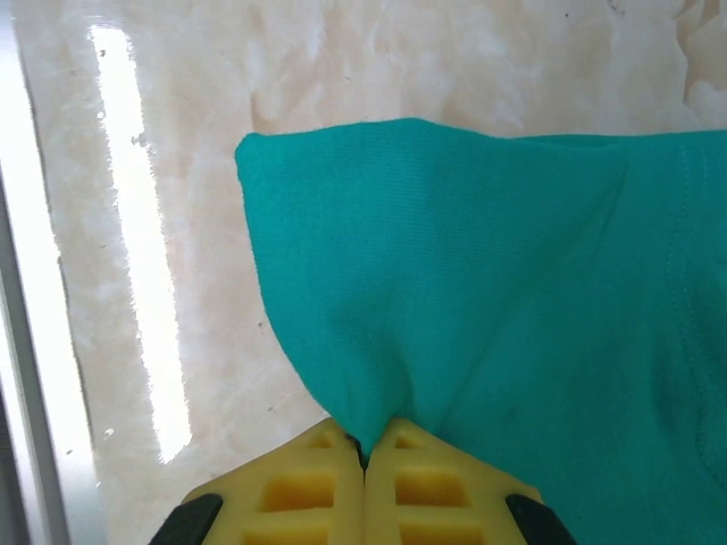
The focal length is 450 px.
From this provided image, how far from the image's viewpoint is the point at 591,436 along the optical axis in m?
0.19

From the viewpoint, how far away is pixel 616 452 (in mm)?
188

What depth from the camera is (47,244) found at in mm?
172

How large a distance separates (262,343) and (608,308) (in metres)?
0.14

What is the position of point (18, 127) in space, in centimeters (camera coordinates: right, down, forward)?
(-13.1, -5.7, 16.7)

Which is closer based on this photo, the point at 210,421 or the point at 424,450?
the point at 424,450

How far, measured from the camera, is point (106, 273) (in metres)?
0.17

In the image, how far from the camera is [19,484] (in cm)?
17.6

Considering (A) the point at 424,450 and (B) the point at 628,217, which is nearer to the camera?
(A) the point at 424,450

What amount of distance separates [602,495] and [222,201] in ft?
0.66

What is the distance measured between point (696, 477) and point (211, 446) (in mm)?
210

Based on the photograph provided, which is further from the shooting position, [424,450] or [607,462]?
[607,462]

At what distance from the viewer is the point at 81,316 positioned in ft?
0.58

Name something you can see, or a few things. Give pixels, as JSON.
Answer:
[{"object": "teal cloth", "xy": [500, 284]}]

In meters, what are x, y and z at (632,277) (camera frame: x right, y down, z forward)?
(0.113, 0.000, 0.187)

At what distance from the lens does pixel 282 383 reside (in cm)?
18.5

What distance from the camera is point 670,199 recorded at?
187 millimetres

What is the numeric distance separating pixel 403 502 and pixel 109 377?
0.502 feet
